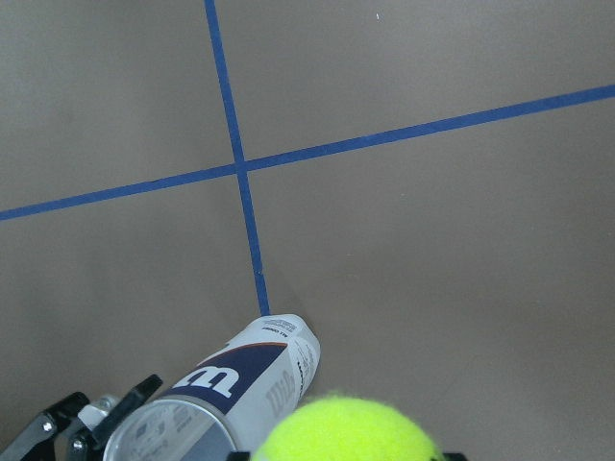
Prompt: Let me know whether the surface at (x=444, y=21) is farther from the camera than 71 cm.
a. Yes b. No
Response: b

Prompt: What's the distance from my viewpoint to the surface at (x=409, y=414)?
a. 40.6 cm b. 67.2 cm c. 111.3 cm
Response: a

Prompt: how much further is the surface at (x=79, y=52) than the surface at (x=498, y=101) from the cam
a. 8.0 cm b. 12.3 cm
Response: a

